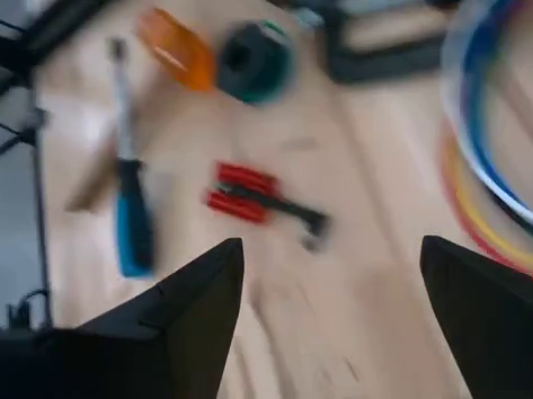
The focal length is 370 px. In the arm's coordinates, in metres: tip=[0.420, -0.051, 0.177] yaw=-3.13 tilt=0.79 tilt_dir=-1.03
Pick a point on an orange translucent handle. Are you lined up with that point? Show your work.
Orange translucent handle: at (176, 45)
Going straight down, the gripper lands at: (425, 284)
Offset right in the image: about -0.208 m
Offset up in the image: about 0.237 m
Image right, in the arm's axes = (cos(yaw), sin(yaw)) = (cos(-3.13), sin(-3.13)) = (-1.000, -0.012)
Image up, in the arm's axes = (-sin(yaw), cos(yaw)) = (0.012, -1.000)
Move = offset right * image right + offset up * image up = -0.208 * (-1.000, -0.012) + 0.237 * (0.012, -1.000) = (0.211, -0.235) m
New position = tip + move = (0.420, -0.051) + (0.211, -0.235) = (0.631, -0.286) m
Distance to move = sqrt(0.211^2 + (-0.235)^2) = 0.316 m
Lined up (within 0.02 m)? 0.316 >= 0.02, so no
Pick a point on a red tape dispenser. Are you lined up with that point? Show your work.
Red tape dispenser: at (243, 196)
Going straight down, the gripper lands at: (425, 284)
Offset right in the image: about -0.143 m
Offset up in the image: about 0.078 m
Image right, in the arm's axes = (cos(yaw), sin(yaw)) = (cos(-3.13), sin(-3.13)) = (-1.000, -0.012)
Image up, in the arm's axes = (-sin(yaw), cos(yaw)) = (0.012, -1.000)
Move = offset right * image right + offset up * image up = -0.143 * (-1.000, -0.012) + 0.078 * (0.012, -1.000) = (0.144, -0.076) m
New position = tip + move = (0.420, -0.051) + (0.144, -0.076) = (0.564, -0.127) m
Distance to move = sqrt(0.144^2 + (-0.076)^2) = 0.163 m
Lined up (within 0.02 m)? 0.163 >= 0.02, so no
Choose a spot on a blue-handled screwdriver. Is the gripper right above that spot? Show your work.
Blue-handled screwdriver: at (133, 222)
Going straight down, the gripper lands at: (425, 284)
Offset right in the image: about -0.266 m
Offset up in the image: about 0.064 m
Image right, in the arm's axes = (cos(yaw), sin(yaw)) = (cos(-3.13), sin(-3.13)) = (-1.000, -0.012)
Image up, in the arm's axes = (-sin(yaw), cos(yaw)) = (0.012, -1.000)
Move = offset right * image right + offset up * image up = -0.266 * (-1.000, -0.012) + 0.064 * (0.012, -1.000) = (0.267, -0.061) m
New position = tip + move = (0.420, -0.051) + (0.267, -0.061) = (0.687, -0.112) m
Distance to move = sqrt(0.267^2 + (-0.061)^2) = 0.274 m
Lined up (within 0.02 m)? 0.274 >= 0.02, so no
